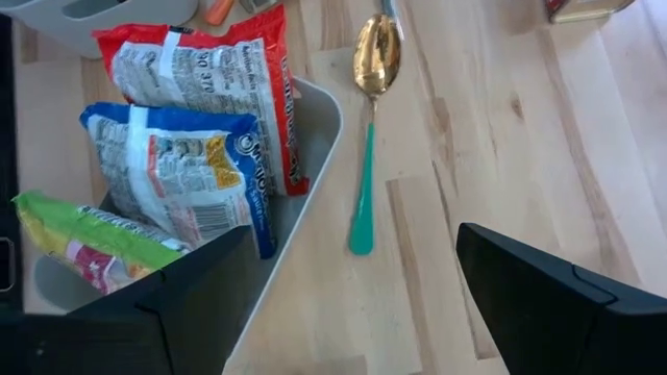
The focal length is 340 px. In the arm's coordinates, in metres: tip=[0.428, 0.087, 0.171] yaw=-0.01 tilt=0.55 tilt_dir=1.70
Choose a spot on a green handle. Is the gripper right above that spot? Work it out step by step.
Green handle: at (362, 224)
Going straight down, the gripper lands at: (362, 246)
Offset right in the image ≈ 0.000 m
Offset up in the image ≈ 0.018 m
Image right, in the arm's axes = (cos(yaw), sin(yaw)) = (cos(-0.01), sin(-0.01)) = (1.000, -0.010)
Image up, in the arm's axes = (-sin(yaw), cos(yaw)) = (0.010, 1.000)
Move = offset right · image right + offset up · image up = 0.000 · (1.000, -0.010) + 0.018 · (0.010, 1.000) = (0.000, 0.018) m
Target = tip + move = (0.428, 0.087) + (0.000, 0.018) = (0.428, 0.105) m
Distance to move = √(0.000² + 0.018²) = 0.018 m
Lined up (within 0.02 m)? 0.018 < 0.02, so yes
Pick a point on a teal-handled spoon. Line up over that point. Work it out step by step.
Teal-handled spoon: at (378, 41)
Going straight down, the gripper lands at: (362, 246)
Offset right in the image ≈ 0.016 m
Offset up in the image ≈ 0.166 m
Image right, in the arm's axes = (cos(yaw), sin(yaw)) = (cos(-0.01), sin(-0.01)) = (1.000, -0.010)
Image up, in the arm's axes = (-sin(yaw), cos(yaw)) = (0.010, 1.000)
Move = offset right · image right + offset up · image up = 0.016 · (1.000, -0.010) + 0.166 · (0.010, 1.000) = (0.018, 0.166) m
Target = tip + move = (0.428, 0.087) + (0.018, 0.166) = (0.446, 0.253) m
Distance to move = √(0.018² + 0.166²) = 0.167 m
Lined up before the move (within 0.02 m)? 0.167 ≥ 0.02, so no
